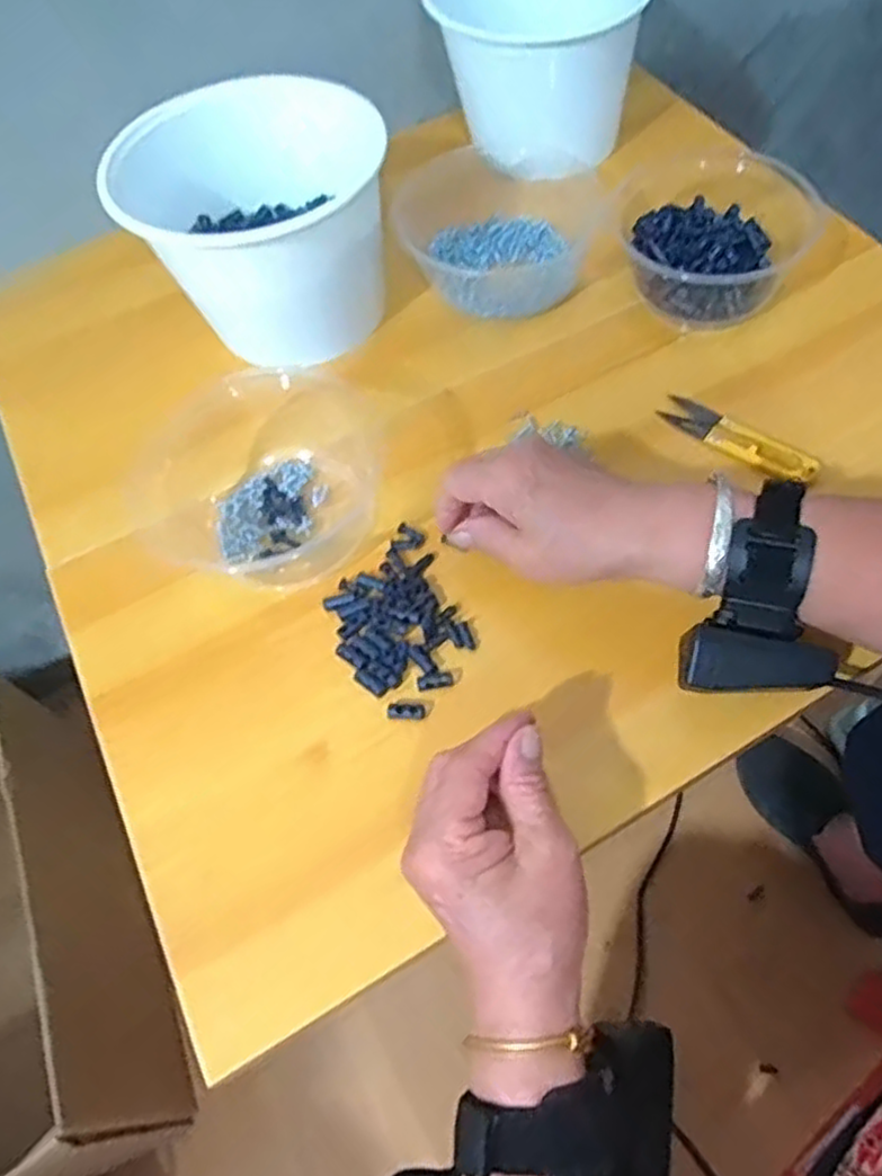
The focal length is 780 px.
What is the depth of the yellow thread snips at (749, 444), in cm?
47.2
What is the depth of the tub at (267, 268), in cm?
50.9
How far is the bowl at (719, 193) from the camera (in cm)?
53.6
